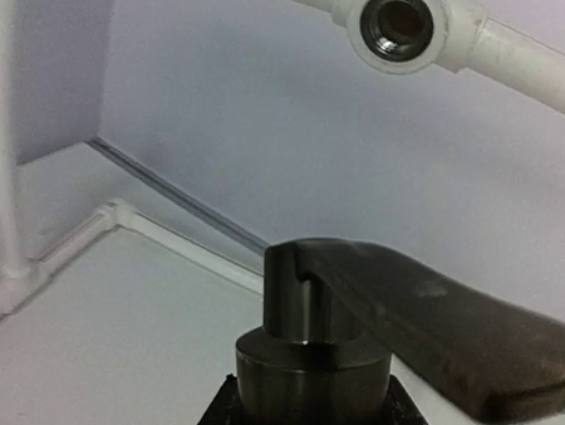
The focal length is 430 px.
d(pixel (515, 37), the black tap at (317, 360)) - 14.8 cm
farther of pixel (34, 394) and pixel (538, 265) - Pixel (538, 265)
greater camera distance (the open socket at (399, 25), the black tap at (317, 360)) - The open socket
the lever at (468, 343) compared to pixel (355, 79), nearer - The lever at (468, 343)
farther of pixel (468, 118) and pixel (515, 37) - Pixel (468, 118)
pixel (539, 264) camera distance - 47.3 cm
depth to pixel (406, 43) - 13.8 cm
the lever at (468, 343) / the open socket at (399, 25) distance - 13.1 cm
